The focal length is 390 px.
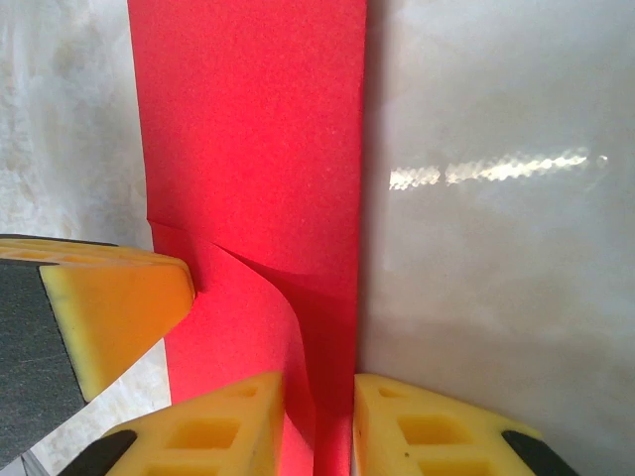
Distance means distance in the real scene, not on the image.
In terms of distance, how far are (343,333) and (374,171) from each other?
0.116 ft

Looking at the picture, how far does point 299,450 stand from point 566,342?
0.071 m

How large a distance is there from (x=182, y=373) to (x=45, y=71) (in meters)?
0.149

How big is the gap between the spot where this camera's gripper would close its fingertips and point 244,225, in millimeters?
44

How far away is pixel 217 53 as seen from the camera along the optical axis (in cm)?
9.3

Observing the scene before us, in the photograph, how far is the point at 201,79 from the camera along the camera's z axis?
0.099 m

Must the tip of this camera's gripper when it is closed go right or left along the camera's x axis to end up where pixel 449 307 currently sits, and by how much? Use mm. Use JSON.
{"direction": "right", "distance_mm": 24}

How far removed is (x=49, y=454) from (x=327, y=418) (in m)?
0.419

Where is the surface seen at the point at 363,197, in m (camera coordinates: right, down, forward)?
(0.009, -0.009, 0.079)

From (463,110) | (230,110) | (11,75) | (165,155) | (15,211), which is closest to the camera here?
(463,110)

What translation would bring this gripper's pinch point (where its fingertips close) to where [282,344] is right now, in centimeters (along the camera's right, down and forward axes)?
(-1.0, -1.0, 0.5)

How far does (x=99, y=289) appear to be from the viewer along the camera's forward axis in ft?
0.294

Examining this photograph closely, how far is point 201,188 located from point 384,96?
5.9 cm

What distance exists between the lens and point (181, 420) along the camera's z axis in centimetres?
6.8

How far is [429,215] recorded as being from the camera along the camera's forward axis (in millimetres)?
70

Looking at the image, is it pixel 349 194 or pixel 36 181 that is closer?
pixel 349 194

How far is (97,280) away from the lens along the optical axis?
89mm

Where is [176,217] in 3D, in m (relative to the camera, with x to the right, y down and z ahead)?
(-0.043, -0.008, 0.119)

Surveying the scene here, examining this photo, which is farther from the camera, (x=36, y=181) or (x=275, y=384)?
(x=36, y=181)

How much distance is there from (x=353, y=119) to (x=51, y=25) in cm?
16.0

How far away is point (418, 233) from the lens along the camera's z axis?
0.073 metres

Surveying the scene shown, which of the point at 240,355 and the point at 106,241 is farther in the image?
the point at 106,241

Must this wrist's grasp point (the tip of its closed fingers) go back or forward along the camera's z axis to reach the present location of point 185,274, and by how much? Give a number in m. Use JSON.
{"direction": "forward", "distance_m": 0.020}

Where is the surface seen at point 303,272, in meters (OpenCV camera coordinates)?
(-0.003, 0.007, 0.089)

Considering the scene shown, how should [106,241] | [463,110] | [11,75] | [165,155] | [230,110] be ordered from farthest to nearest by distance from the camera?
1. [11,75]
2. [106,241]
3. [165,155]
4. [230,110]
5. [463,110]

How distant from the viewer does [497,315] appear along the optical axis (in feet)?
0.217

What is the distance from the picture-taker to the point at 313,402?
9.4cm
